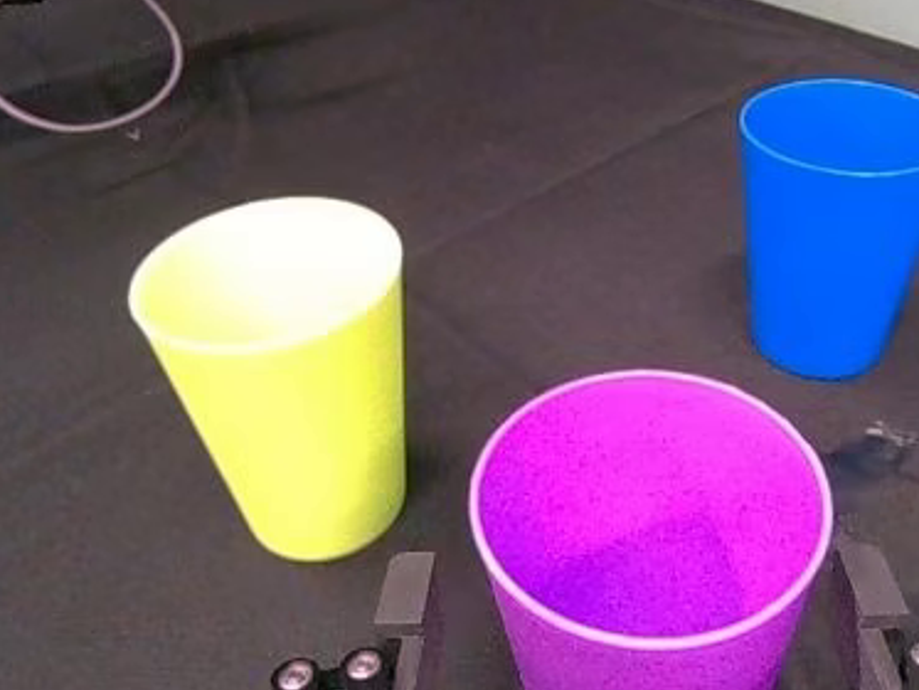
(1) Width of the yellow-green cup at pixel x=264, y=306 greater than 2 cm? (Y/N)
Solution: Y
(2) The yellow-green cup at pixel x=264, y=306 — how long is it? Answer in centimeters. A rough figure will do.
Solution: 9 cm
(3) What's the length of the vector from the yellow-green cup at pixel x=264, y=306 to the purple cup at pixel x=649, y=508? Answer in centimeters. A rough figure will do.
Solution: 12 cm
